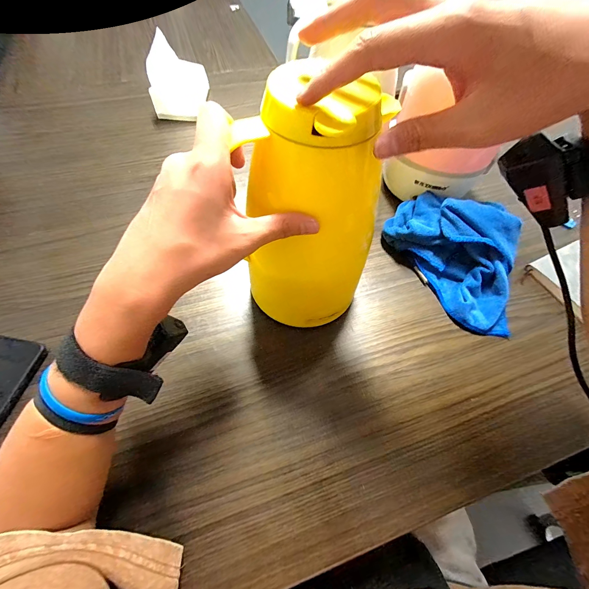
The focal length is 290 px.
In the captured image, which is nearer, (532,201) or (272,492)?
(532,201)

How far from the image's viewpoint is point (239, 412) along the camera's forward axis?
0.342 metres

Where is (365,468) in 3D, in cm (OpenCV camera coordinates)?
(7.8, 19.1, 31.7)

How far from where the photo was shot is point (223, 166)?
0.677 ft

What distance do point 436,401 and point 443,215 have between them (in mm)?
260

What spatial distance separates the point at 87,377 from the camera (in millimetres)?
202

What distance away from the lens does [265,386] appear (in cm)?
36.0

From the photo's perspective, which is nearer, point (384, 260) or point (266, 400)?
point (266, 400)

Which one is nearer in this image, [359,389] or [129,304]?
[129,304]

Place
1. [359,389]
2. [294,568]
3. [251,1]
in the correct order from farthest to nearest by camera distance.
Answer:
[251,1] → [359,389] → [294,568]

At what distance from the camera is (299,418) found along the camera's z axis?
34.1 centimetres

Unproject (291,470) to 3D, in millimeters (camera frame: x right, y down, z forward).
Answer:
(-3, 190, 312)

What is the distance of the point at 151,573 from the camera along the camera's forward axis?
0.773 ft

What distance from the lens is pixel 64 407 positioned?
0.672 ft

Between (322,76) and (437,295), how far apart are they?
13.82 inches

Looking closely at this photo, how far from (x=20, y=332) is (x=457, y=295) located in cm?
59.7

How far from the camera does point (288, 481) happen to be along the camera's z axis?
30.7cm

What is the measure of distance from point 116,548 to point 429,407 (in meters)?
0.333

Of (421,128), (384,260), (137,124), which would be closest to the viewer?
(421,128)

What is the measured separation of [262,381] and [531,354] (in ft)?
1.184

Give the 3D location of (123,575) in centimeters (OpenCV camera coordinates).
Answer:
(-12.9, 21.2, 21.9)

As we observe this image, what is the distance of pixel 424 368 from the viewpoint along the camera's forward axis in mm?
376

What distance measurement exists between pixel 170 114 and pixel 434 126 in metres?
0.659
